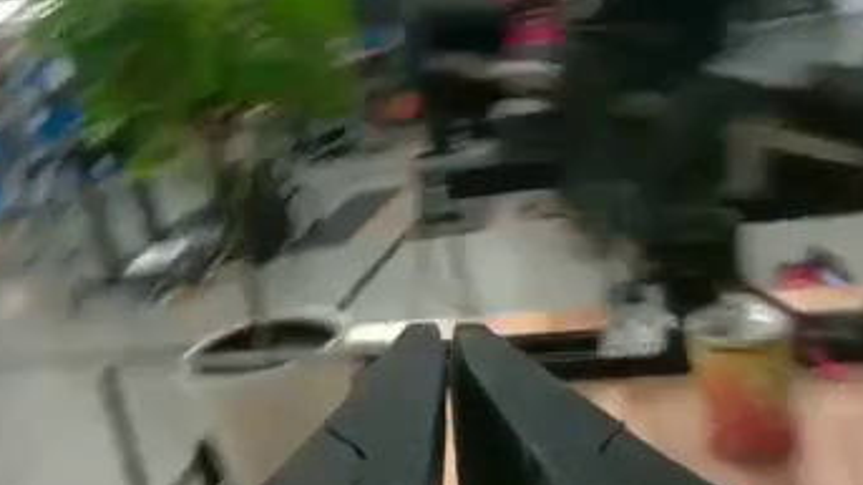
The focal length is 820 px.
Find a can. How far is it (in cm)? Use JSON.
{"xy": [735, 332], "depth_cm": 56.7}
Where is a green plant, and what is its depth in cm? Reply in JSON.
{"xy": [200, 23], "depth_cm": 51.2}
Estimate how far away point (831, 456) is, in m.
0.569
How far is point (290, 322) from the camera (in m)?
0.675
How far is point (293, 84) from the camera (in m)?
0.533
